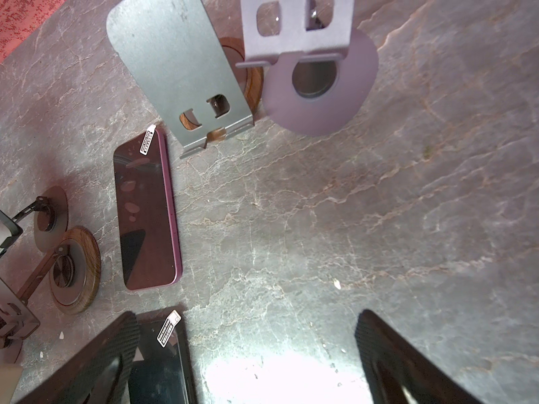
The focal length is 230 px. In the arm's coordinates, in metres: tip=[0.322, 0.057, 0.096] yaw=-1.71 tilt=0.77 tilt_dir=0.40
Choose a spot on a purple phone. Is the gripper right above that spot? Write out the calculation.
Purple phone: pixel (148, 213)
Spot straight below the gripper: (292, 287)
Gap right in the picture ~ -0.138 m
Gap up in the picture ~ 0.057 m
Picture right, in the arm's axes = (cos(yaw), sin(yaw)) = (cos(-1.71), sin(-1.71)) = (-0.139, -0.990)
Picture up, in the arm's axes = (-sin(yaw), cos(yaw)) = (0.990, -0.139)
Move = gap right * picture right + gap up * picture up = -0.138 * (-0.139, -0.990) + 0.057 * (0.990, -0.139) = (0.076, 0.129) m
New position = tip + move = (0.322, 0.057) + (0.076, 0.129) = (0.398, 0.186) m
Length of the move = sqrt(0.076**2 + 0.129**2) = 0.150 m
Lined up (within 0.02 m)? 0.150 >= 0.02, so no
